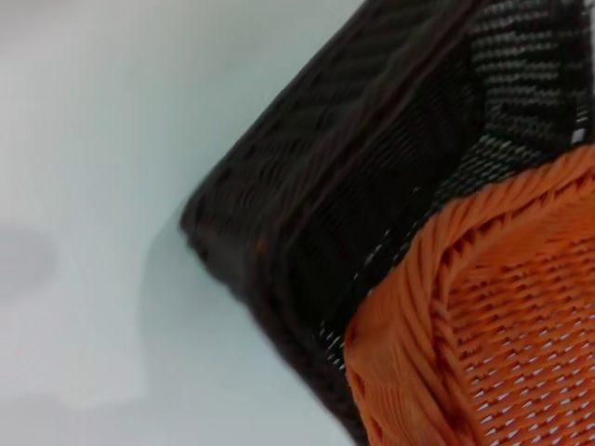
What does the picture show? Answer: It shows a close-up of a black woven container and an orange woven basket against a pale surface.
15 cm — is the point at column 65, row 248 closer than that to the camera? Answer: no
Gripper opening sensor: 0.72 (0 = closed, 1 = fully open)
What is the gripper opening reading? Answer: 0.72
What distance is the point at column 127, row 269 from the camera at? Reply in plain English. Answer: That's 28.3 cm.
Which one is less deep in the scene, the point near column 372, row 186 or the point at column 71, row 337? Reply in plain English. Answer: I'd say the point at column 71, row 337.
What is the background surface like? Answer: Plain, smooth and whitish
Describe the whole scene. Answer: An orange woven basket fills the lower right, with a black woven basket or bin beside it, its corner near the middle of the view. Both are seen close up. The left side is a plain, pale surface with soft shadows.
